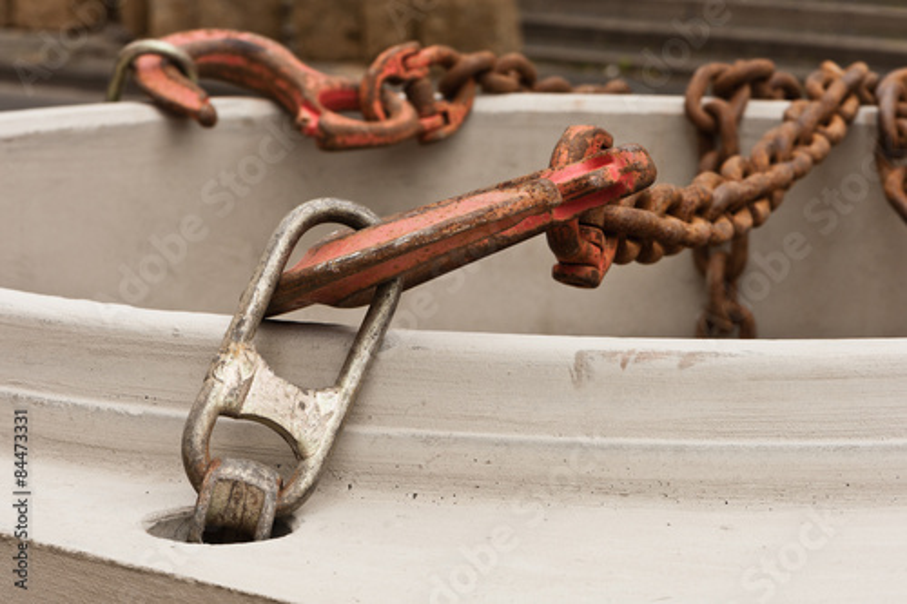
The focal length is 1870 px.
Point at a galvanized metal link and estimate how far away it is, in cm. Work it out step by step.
Location: (274, 396)
Endpoints: (227, 526), (343, 204)
Size in the image = sqrt((343 - 227)^2 + (526 - 204)^2) = 342 px
Real size: about 17.7 cm
Depth = focal length * real size / size in the image = 1870 * 17.7 / 342 = 96.8 cm
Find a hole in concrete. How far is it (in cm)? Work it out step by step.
Location: (213, 535)
Endpoints: (146, 525), (291, 532)
Size in the image = sqrt((291 - 146)^2 + (532 - 525)^2) = 145 px
Real size: about 7.5 cm
Depth = focal length * real size / size in the image = 1870 * 7.5 / 145 = 96.7 cm
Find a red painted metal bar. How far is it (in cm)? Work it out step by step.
Location: (458, 229)
Endpoints: (273, 298), (650, 160)
Size in the image = sqrt((650 - 273)^2 + (298 - 160)^2) = 401 px
Real size: about 21.4 cm
Depth = focal length * real size / size in the image = 1870 * 21.4 / 401 = 99.8 cm
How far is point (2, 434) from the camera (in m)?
1.042
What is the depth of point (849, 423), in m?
0.987
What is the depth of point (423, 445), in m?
0.989
